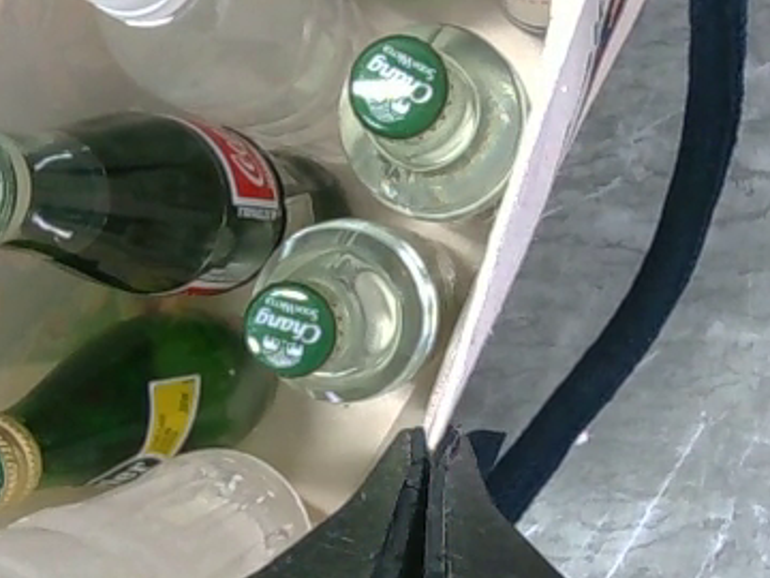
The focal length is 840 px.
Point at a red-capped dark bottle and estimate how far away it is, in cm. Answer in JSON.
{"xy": [142, 202], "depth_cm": 22.1}
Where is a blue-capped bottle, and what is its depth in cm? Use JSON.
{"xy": [227, 20], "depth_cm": 22.0}
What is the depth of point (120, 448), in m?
0.281
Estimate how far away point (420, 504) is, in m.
0.108
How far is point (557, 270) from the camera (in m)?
0.390
